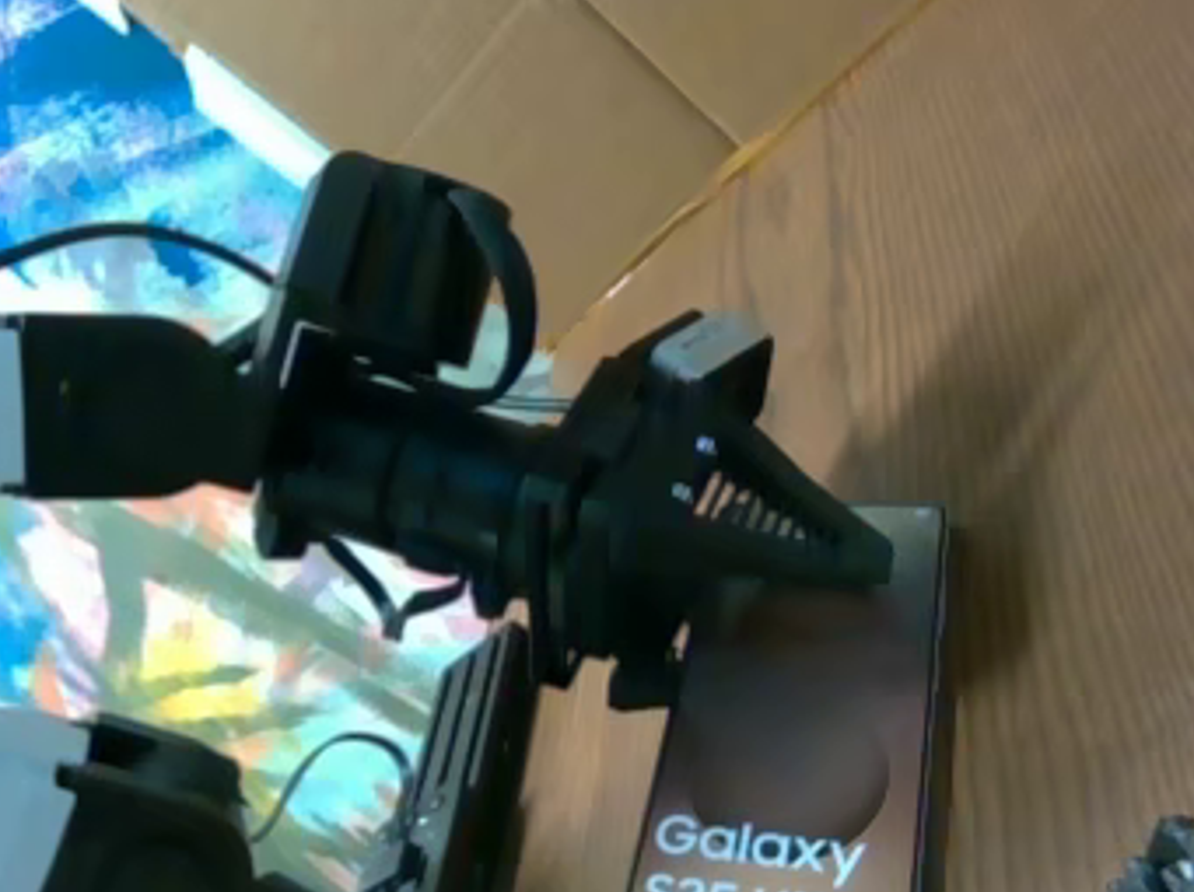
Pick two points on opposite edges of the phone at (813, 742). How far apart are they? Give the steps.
True size ~ 8.1 cm
Opposite edges: (666, 734), (939, 749)
Size in the image = sqrt((939 - 666)**2 + (749 - 734)**2) = 273 px
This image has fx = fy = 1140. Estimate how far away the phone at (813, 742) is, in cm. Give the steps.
Depth = focal length * true size / size in the image = 1140 * 8.1 / 273 = 33.8 cm
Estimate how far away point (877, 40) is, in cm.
69.3
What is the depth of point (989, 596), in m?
0.34
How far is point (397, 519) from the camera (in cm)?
35.7
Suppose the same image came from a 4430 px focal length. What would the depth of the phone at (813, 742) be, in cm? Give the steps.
Depth = focal length * true size / size in the image = 4430 * 8.1 / 273 = 131.4 cm
